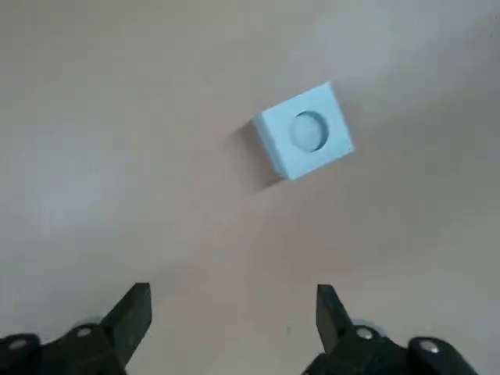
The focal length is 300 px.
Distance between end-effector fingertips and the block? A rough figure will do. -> roughly 252 millimetres
